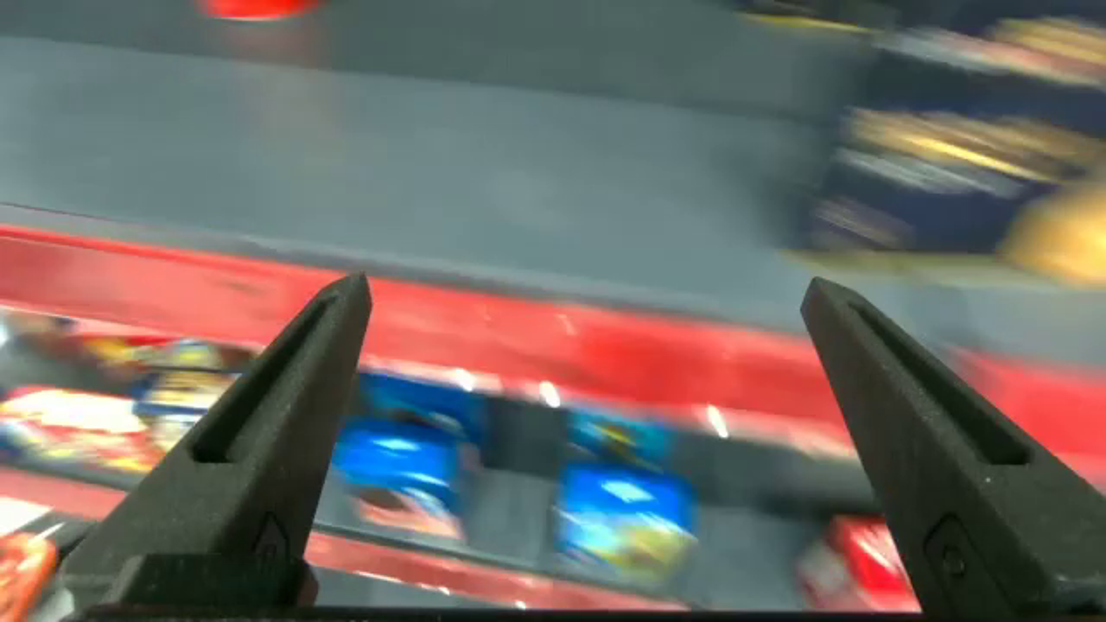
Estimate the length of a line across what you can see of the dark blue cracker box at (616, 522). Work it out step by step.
Actual span ≈ 10.3 cm
Endpoints: (561, 515), (692, 533)
Span in pixels = √((692 - 561)² + (533 - 515)²) = 132 px
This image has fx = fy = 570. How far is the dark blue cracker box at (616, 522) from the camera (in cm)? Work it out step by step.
Depth = focal length · actual span / span in pixels = 570 · 10.3 / 132 = 44.5 cm
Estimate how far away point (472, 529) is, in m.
0.54
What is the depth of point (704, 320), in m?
0.21
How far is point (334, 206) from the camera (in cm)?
24.4
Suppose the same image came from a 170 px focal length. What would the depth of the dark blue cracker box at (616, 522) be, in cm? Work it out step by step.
Depth = focal length · actual span / span in pixels = 170 · 10.3 / 132 = 13.3 cm
